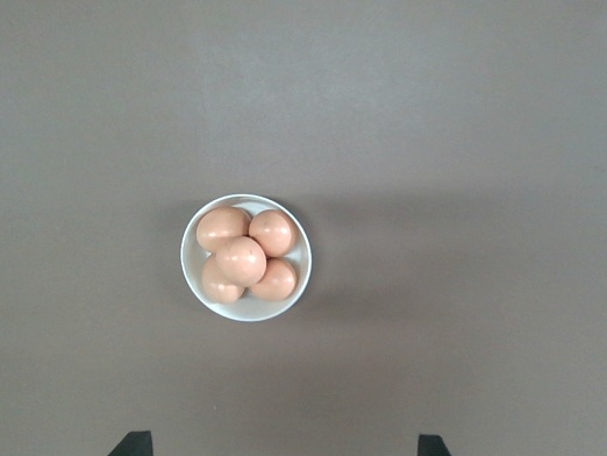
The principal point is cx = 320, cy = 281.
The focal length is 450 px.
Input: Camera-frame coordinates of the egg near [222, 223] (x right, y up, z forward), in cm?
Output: (-8.6, 5.1, 39.9)
